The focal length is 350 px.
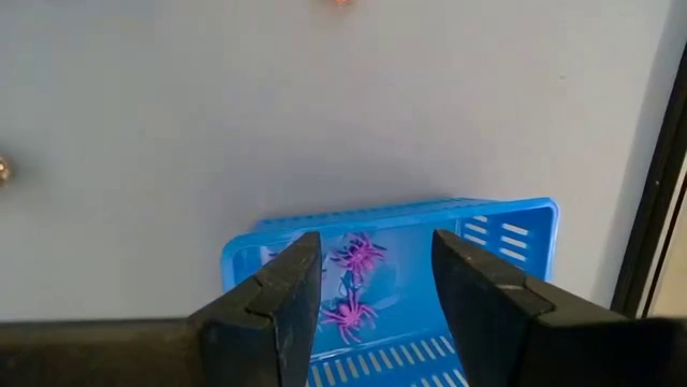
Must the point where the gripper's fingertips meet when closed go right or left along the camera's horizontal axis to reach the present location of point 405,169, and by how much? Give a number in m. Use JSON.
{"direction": "right", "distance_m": 0.026}

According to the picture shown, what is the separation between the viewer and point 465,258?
8.3 cm

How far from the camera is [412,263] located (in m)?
0.210

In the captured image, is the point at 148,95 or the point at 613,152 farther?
the point at 613,152

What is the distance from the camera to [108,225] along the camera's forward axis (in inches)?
6.20

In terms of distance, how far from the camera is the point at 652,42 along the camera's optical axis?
0.769 feet

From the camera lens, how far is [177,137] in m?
0.159

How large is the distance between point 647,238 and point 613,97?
115 mm

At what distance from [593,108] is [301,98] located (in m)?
0.198

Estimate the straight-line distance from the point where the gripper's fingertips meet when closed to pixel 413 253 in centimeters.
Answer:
10.7

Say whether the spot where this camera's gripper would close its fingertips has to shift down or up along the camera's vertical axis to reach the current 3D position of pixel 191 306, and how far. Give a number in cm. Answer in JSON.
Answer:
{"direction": "down", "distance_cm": 4.0}

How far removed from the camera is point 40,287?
154mm

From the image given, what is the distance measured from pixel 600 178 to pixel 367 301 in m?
0.190

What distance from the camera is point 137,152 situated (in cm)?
15.5

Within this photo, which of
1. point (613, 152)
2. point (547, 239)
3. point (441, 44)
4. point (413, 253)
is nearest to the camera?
point (547, 239)

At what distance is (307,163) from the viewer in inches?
7.08

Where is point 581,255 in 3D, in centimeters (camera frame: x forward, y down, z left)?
(25.7, 4.7, -17.9)

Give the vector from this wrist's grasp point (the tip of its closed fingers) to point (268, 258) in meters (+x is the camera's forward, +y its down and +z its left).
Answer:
(0.072, 0.016, 0.048)

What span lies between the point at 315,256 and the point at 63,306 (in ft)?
0.474

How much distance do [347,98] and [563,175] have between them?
0.162 meters

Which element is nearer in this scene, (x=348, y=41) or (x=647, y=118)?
(x=348, y=41)

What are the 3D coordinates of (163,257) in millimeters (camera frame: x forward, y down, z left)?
(168, 31, 86)

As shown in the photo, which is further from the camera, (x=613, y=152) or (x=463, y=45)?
(x=613, y=152)

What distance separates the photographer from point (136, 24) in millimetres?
145

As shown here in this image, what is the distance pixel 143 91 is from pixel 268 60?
0.057 metres

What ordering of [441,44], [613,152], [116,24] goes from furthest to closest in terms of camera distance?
[613,152]
[441,44]
[116,24]

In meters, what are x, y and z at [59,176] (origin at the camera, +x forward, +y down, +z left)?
(0.148, -0.007, 0.121)
